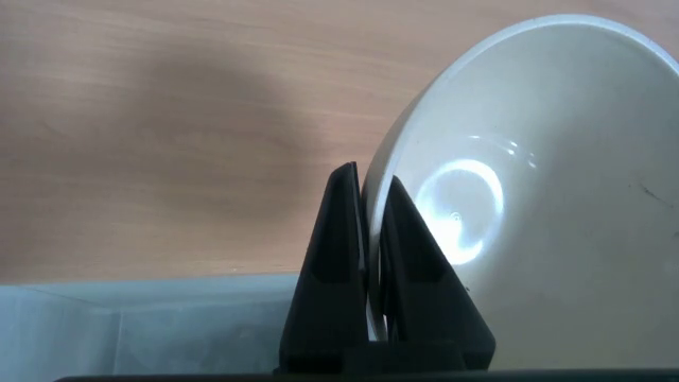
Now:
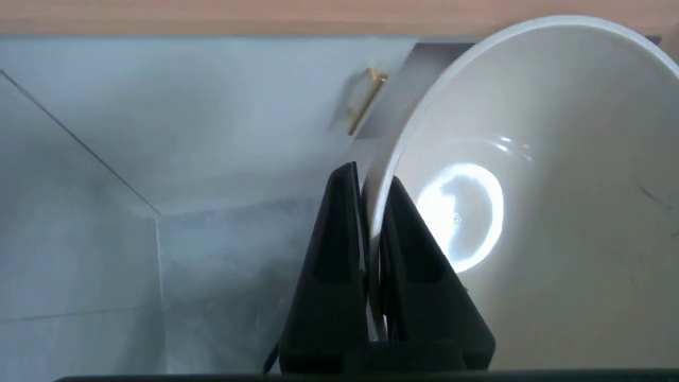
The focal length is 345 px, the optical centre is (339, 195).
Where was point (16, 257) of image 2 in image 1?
out of view
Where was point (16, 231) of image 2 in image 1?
out of view
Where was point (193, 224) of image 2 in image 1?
[161, 319]
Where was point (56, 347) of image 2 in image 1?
out of view
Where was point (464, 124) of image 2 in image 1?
moved
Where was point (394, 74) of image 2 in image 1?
hidden
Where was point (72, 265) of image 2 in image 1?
out of view
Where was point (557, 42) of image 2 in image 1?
moved
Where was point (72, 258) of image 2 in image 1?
out of view
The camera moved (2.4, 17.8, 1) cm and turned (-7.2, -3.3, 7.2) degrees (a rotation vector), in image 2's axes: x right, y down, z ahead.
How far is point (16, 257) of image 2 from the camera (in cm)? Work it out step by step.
In image 1: out of view, so can't triangulate
Depth ~ 33.0 cm
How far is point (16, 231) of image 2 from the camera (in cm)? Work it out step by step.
In image 1: out of view, so can't triangulate
Depth ~ 33.0 cm
